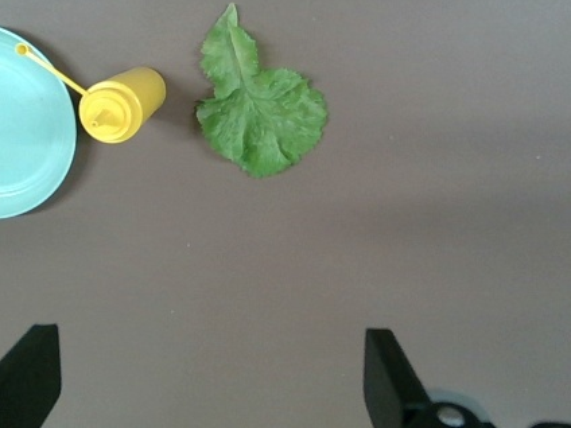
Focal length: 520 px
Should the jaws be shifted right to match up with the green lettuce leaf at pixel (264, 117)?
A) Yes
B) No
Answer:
A)
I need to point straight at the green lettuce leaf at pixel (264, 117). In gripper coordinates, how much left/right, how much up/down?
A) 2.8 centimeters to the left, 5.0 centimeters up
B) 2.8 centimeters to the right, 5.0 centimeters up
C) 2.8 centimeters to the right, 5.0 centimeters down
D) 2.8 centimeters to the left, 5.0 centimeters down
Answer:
B)
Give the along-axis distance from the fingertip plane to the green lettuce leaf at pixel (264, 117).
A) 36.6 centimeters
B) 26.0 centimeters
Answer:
A)
